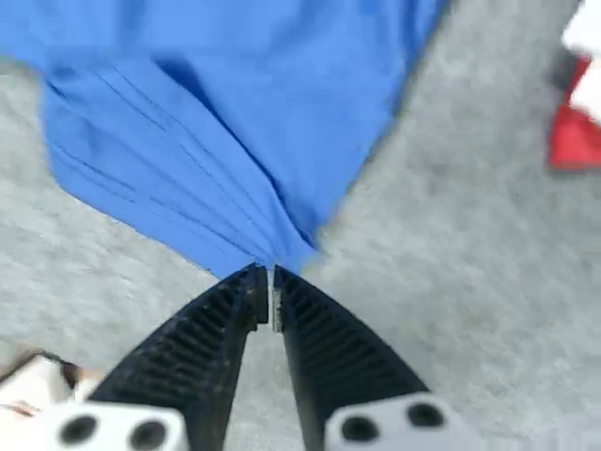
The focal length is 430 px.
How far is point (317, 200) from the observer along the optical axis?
0.631 feet

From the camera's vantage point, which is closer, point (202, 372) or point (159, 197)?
point (202, 372)

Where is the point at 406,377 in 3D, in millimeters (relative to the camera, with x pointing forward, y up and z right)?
(87, -32, 23)

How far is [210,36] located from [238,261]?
9.6cm

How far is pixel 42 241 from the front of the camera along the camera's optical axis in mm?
194

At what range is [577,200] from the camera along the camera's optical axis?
0.193 meters

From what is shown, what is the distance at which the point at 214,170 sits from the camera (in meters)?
0.185

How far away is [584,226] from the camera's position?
0.649 feet

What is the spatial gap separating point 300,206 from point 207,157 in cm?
4.6

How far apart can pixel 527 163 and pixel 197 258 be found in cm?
15.2

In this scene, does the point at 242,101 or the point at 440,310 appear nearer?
the point at 242,101

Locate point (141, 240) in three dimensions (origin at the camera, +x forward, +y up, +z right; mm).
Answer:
(195, -9, -70)

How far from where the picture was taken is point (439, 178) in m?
0.188

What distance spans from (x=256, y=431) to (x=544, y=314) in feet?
0.535

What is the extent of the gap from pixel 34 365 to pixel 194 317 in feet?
0.500

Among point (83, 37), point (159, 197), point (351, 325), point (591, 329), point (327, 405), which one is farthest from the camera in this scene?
point (591, 329)

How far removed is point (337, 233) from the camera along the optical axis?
20.0 cm

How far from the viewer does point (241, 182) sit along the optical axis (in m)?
0.187

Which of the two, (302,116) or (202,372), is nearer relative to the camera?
(202,372)

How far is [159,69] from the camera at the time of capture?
169 millimetres

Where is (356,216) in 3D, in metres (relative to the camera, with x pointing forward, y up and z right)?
(0.195, 0.002, 0.028)

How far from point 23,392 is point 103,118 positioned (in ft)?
0.457

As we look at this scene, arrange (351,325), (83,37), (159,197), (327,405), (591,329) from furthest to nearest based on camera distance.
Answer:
(591,329)
(159,197)
(83,37)
(351,325)
(327,405)
